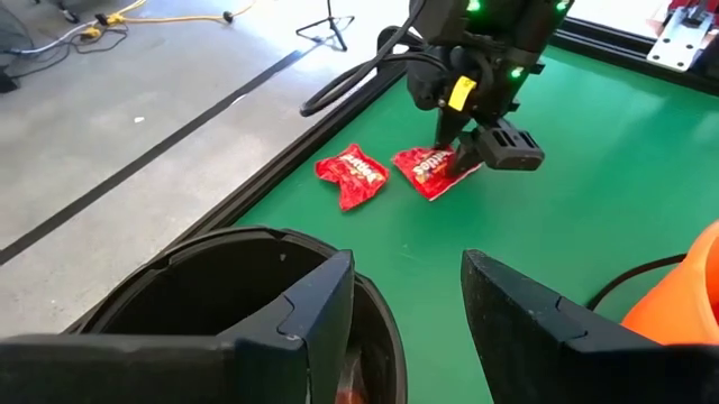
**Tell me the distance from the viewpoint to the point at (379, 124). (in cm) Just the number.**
48

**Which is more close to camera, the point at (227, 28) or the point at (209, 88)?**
point at (209, 88)

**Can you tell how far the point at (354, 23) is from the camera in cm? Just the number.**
233

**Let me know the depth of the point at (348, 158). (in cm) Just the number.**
43

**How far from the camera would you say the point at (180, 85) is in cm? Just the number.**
200

